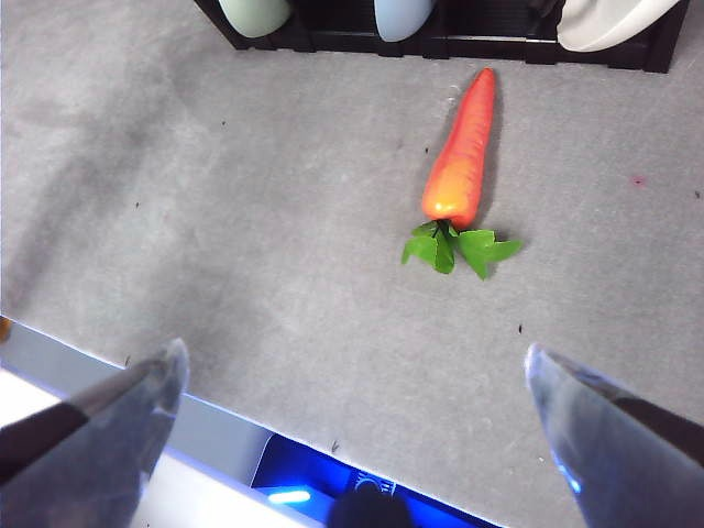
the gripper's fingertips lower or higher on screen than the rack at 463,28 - lower
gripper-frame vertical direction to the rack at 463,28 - up
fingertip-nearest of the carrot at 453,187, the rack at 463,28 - the carrot
